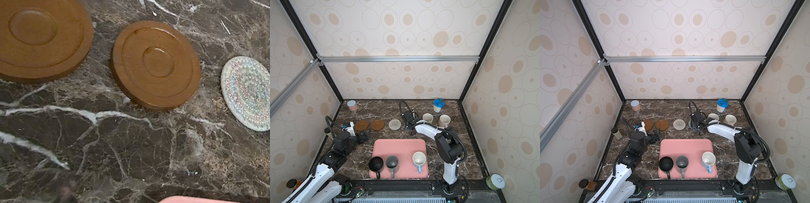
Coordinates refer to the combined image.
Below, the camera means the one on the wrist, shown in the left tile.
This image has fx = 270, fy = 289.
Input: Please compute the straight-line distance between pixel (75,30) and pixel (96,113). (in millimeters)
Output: 86 mm
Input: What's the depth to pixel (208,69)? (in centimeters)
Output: 35.6 cm
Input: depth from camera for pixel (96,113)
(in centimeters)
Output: 29.4 cm
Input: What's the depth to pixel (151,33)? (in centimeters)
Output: 33.6 cm
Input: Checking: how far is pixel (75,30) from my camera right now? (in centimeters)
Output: 30.8 cm
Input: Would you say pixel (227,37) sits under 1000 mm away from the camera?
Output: yes
